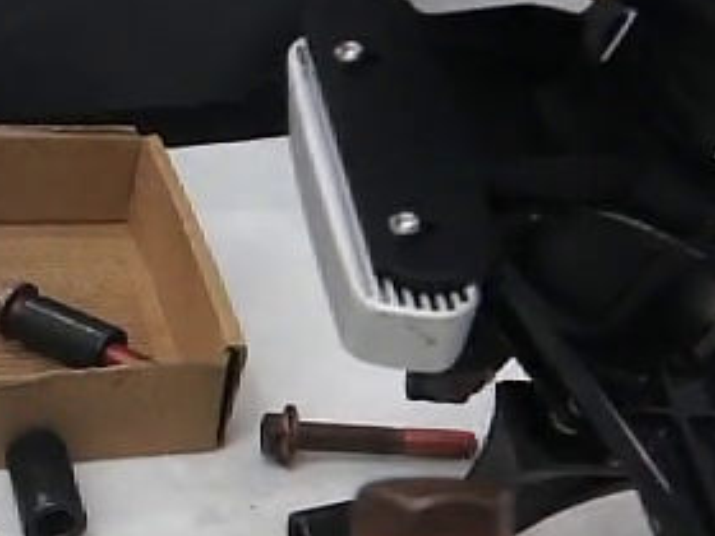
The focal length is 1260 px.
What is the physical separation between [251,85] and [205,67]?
0.030m

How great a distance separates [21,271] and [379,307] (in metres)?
0.274

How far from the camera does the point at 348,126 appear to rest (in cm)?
25.4

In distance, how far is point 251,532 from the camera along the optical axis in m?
0.379

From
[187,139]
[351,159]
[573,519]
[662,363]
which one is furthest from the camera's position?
[187,139]

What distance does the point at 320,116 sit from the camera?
0.256 meters

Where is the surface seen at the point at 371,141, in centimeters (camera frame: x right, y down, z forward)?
(0.3, -2.5, 25.3)

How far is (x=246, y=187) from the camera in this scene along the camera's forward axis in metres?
0.579

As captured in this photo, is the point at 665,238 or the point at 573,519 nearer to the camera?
the point at 665,238

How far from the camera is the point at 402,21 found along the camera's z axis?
26.9 cm

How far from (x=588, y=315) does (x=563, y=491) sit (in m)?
0.058

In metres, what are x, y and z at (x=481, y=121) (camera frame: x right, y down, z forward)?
(0.026, -0.031, 0.270)

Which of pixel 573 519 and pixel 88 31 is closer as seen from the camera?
pixel 573 519

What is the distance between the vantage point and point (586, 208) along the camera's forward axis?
26.8cm

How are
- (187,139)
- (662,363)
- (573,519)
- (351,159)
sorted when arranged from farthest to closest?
(187,139) > (573,519) > (662,363) > (351,159)

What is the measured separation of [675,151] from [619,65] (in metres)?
0.022

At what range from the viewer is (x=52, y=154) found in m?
0.509

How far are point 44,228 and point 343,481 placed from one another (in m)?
0.182

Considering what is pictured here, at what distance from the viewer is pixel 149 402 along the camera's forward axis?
391 mm

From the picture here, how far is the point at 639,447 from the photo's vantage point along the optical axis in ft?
0.867

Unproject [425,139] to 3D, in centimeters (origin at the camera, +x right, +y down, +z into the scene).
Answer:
(1.4, -2.6, 25.8)

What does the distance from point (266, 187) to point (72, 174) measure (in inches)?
3.89

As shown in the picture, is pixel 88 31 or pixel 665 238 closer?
pixel 665 238
